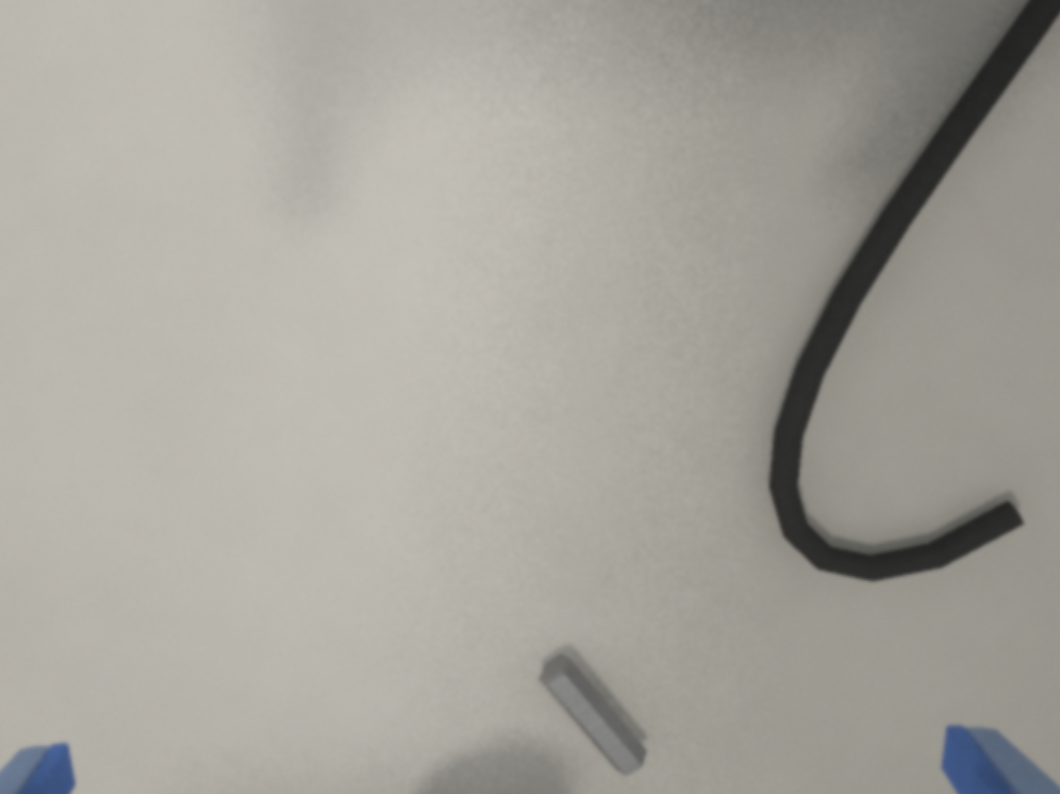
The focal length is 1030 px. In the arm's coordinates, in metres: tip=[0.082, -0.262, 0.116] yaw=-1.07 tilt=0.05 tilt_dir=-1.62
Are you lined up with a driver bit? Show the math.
Driver bit: at (593, 715)
Where the gripper would land: (473, 403)
Offset right in the picture: about 0.027 m
Offset up in the picture: about -0.082 m
Picture right, in the arm's axes = (cos(yaw), sin(yaw)) = (cos(-1.07), sin(-1.07)) = (0.480, -0.877)
Picture up, in the arm's axes = (-sin(yaw), cos(yaw)) = (0.877, 0.480)
Move = offset right * picture right + offset up * picture up = 0.027 * (0.480, -0.877) + (-0.082) * (0.877, 0.480) = (-0.059, -0.063) m
New position = tip + move = (0.082, -0.262) + (-0.059, -0.063) = (0.023, -0.325) m
Distance to move = sqrt((-0.059)^2 + (-0.063)^2) = 0.086 m
Lined up (within 0.02 m)? 0.086 >= 0.02, so no
